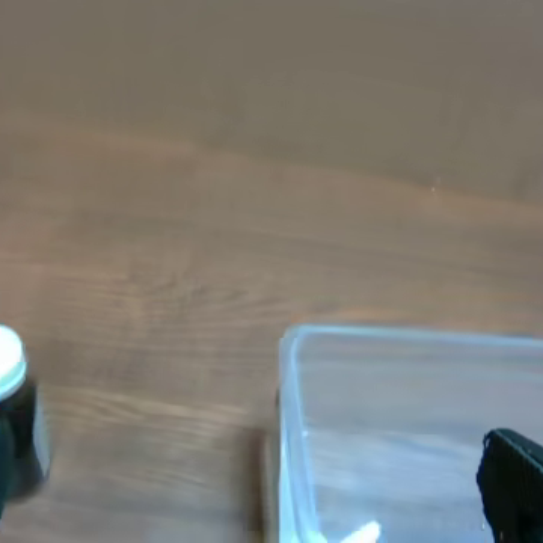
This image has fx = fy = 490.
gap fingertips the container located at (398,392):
10.6 inches.
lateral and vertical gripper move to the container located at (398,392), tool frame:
4.2 inches to the right / 5.9 inches down.
